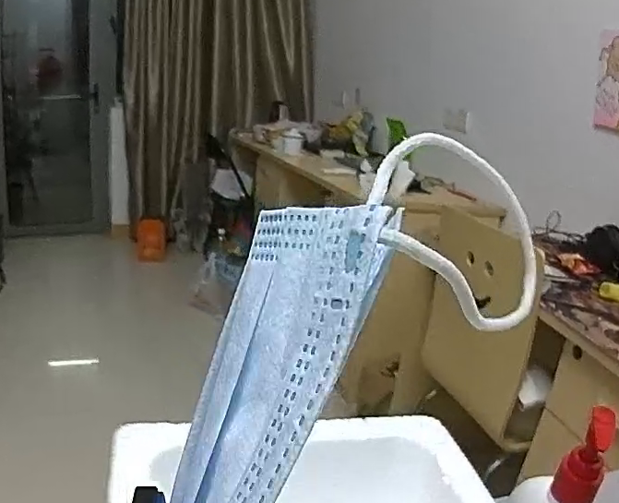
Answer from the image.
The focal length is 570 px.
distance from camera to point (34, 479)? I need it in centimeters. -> 137.2 centimeters.
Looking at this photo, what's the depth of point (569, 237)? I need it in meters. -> 1.504 meters.
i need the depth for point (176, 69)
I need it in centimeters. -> 337.9 centimeters.
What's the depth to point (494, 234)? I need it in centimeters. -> 113.0 centimeters.
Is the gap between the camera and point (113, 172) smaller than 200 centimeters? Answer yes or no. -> No.
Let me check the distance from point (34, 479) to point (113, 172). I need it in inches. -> 98.6 inches.
